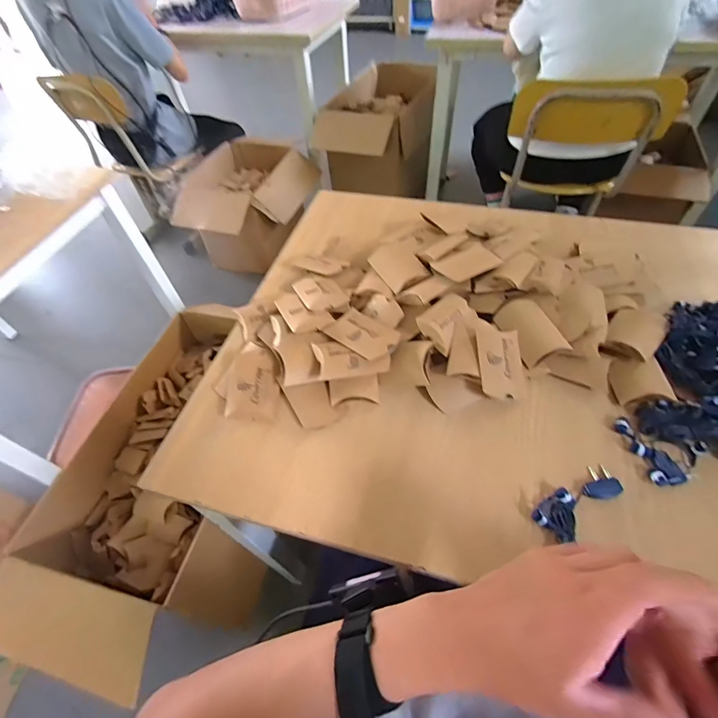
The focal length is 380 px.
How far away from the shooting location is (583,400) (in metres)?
0.440

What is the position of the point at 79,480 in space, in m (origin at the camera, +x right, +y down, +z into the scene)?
(-0.646, 0.281, 0.888)

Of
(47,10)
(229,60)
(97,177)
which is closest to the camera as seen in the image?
(97,177)

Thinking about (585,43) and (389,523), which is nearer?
(389,523)

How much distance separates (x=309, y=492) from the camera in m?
0.395

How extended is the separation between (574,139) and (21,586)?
63.42 inches

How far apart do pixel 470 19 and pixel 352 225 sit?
45.69 inches

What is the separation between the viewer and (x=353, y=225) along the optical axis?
2.143 feet

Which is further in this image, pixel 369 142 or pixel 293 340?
pixel 369 142

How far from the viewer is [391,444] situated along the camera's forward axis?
16.44 inches

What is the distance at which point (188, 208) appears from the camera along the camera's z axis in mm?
1482

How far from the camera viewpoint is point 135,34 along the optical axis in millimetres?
1298

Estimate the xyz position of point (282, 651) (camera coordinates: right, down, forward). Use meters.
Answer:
(-0.058, 0.222, 0.292)

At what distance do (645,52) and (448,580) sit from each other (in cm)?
128.0

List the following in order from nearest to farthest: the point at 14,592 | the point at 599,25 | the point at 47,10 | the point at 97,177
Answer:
the point at 14,592 < the point at 97,177 < the point at 599,25 < the point at 47,10

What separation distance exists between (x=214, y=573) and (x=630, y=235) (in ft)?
3.093

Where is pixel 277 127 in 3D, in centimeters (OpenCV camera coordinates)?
(-50.0, -141.5, 235.4)

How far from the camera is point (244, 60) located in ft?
7.142

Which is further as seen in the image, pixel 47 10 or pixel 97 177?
pixel 47 10

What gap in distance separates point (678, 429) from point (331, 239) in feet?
1.700

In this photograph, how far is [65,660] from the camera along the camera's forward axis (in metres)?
0.688

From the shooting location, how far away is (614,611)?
8.12 inches

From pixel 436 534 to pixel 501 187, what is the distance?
1.335m
